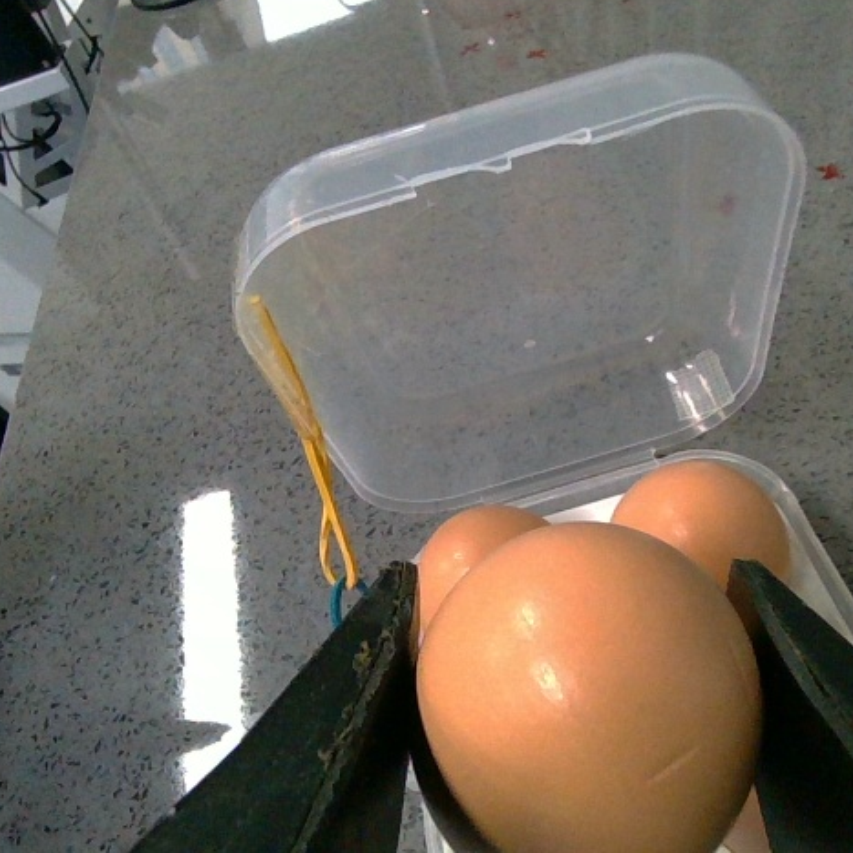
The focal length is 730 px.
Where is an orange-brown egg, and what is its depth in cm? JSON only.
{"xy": [589, 687], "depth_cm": 6.9}
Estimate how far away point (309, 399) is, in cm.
14.6
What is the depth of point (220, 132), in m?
0.485
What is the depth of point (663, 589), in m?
0.076
